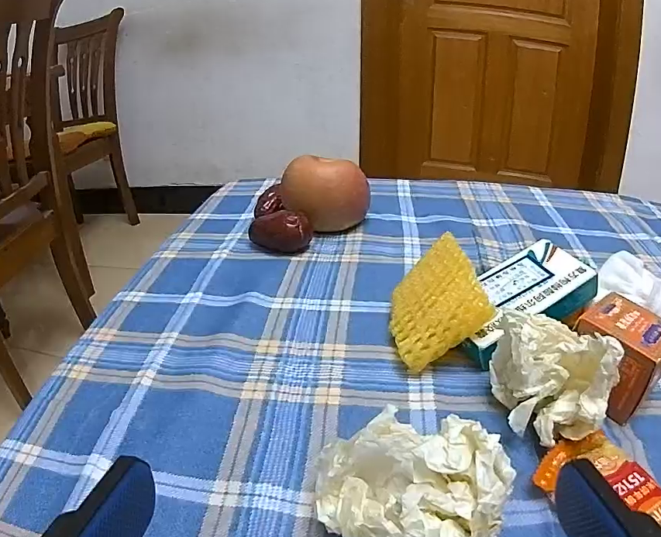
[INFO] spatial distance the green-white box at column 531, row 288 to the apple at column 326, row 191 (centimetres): 19.0
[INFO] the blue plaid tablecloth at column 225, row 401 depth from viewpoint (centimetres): 23.3
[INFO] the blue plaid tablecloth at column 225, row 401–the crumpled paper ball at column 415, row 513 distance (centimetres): 13.1
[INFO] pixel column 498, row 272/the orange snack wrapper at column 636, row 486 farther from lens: pixel column 498, row 272
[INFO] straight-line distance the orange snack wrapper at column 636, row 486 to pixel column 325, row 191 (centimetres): 30.8
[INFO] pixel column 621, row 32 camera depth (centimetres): 127.8
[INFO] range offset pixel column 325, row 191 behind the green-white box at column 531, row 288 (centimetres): 12.8
